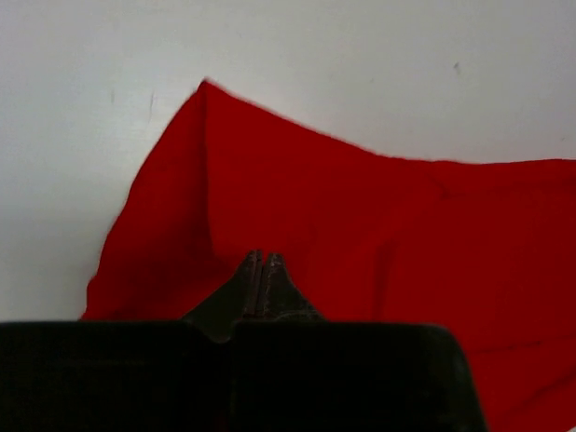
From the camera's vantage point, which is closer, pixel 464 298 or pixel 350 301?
pixel 350 301

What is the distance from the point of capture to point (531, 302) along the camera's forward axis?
15.22 inches

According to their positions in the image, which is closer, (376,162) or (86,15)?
(86,15)

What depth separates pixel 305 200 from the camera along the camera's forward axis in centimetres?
27.9

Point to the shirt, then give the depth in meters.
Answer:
[361,225], 0.297 meters

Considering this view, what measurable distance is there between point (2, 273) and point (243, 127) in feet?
0.61

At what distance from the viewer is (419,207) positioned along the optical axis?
0.32 metres

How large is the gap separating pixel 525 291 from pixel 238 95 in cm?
34.9

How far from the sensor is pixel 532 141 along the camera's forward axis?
37.0 cm

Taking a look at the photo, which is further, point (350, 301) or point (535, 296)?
point (535, 296)

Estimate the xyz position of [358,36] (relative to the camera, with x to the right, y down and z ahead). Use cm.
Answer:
(5.7, -14.4, 29.5)

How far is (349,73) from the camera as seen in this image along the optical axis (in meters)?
0.29

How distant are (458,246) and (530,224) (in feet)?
0.30

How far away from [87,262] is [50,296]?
3.2cm

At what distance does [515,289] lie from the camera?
1.241ft

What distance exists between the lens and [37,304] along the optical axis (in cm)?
23.3

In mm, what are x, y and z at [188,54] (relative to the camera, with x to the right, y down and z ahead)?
(-69, -112, 252)

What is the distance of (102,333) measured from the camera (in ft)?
0.11
